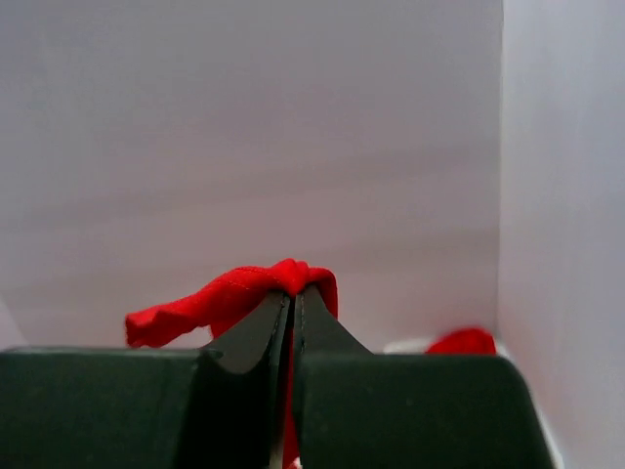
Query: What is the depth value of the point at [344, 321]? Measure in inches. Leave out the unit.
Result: 35.9
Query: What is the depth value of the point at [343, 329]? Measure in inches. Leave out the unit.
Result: 3.6
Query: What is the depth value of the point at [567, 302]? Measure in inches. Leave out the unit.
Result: 21.5
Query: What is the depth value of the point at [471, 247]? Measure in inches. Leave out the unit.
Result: 31.9
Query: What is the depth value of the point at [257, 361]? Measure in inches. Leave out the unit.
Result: 2.7
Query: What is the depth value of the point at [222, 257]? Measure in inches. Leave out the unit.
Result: 34.0
